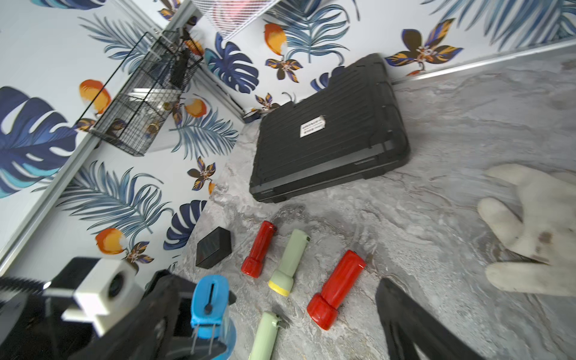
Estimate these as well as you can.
The arm's lateral step to align the jaws with the red flashlight at (x=325, y=303) is 2.9 inches right.
Seen from the camera, the red flashlight at (x=325, y=303) lies at a depth of 13.1 inches.
